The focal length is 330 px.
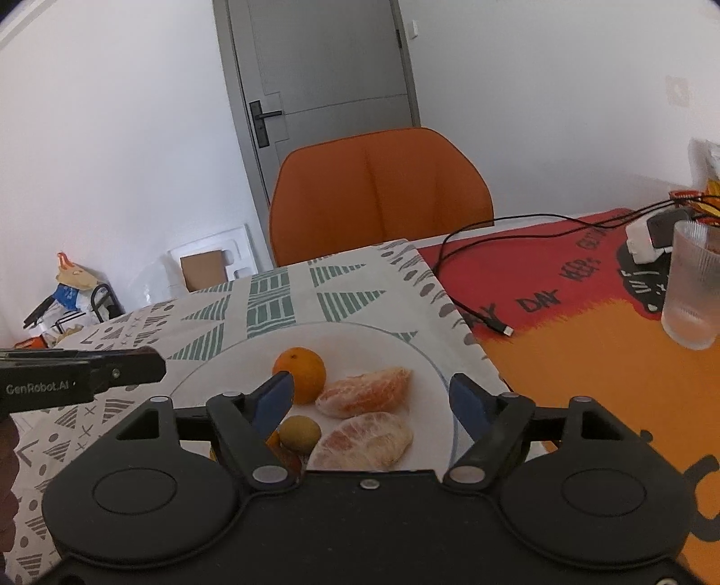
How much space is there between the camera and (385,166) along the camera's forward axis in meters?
0.709

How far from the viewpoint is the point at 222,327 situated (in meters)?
0.360

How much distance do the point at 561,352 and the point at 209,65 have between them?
1736 millimetres

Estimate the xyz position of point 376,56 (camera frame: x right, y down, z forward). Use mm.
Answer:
(31, -1166, 1321)

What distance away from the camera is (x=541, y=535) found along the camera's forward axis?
37 millimetres

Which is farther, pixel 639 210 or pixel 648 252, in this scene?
pixel 639 210

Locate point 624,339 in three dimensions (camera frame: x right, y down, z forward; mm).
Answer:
(232, 39, 240)

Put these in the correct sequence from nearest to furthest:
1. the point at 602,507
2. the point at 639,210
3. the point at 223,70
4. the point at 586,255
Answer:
the point at 602,507
the point at 586,255
the point at 639,210
the point at 223,70

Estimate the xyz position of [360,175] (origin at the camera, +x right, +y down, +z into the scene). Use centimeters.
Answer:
(-2.1, -26.9, 70.7)

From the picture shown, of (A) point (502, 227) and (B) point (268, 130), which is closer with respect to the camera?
(A) point (502, 227)

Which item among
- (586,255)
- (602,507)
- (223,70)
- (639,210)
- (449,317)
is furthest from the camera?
(223,70)

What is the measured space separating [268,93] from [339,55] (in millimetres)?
381

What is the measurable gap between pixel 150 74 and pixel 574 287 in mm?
1863

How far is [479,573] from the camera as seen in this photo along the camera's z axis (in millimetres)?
33

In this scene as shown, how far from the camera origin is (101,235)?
139.2 cm

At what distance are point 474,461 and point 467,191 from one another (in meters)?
0.689

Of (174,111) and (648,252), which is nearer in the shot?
(648,252)

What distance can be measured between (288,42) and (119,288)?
1592 mm

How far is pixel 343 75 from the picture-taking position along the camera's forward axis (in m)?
1.339

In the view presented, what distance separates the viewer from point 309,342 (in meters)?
0.264

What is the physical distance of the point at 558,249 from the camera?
1.325ft

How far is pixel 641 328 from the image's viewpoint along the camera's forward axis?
0.244 metres

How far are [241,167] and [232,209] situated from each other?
219 millimetres
